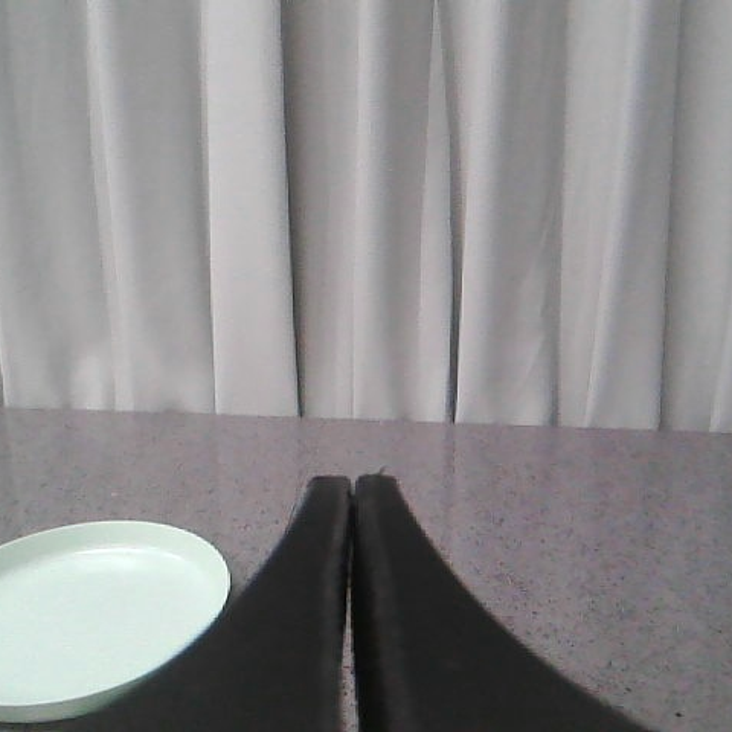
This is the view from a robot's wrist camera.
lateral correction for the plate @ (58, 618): left
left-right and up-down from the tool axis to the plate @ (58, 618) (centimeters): left 18; down 26
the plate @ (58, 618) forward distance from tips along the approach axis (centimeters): 28
